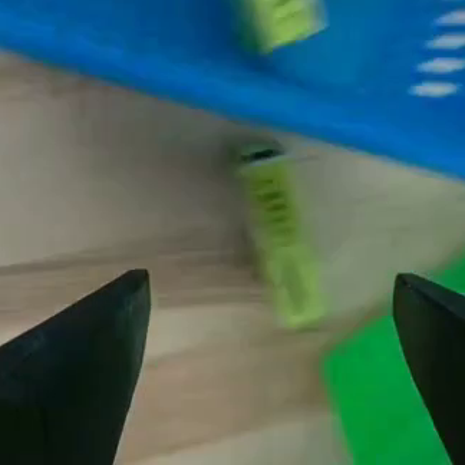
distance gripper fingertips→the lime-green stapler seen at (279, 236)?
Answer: 4.7 cm.
